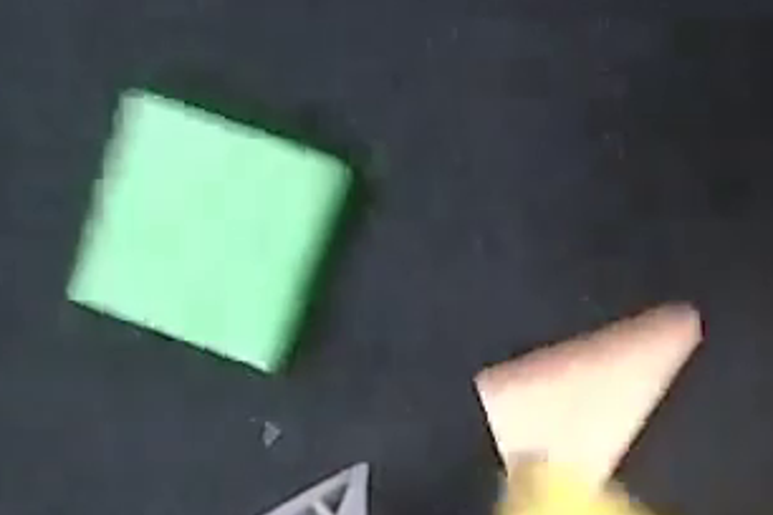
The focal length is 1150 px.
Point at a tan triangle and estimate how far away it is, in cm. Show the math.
Position in the image: (589, 387)
Edges: (497, 441), (673, 380)
Size in pixels = √((673 - 497)² + (441 - 380)²) = 186 px
True size ≈ 2.9 cm
Distance = focal length × true size / size in pixels = 1150 × 2.9 / 186 = 17.9 cm
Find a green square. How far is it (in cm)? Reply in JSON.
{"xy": [210, 225], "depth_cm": 17.0}
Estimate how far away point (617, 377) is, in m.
0.175
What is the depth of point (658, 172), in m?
0.169
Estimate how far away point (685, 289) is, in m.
0.171
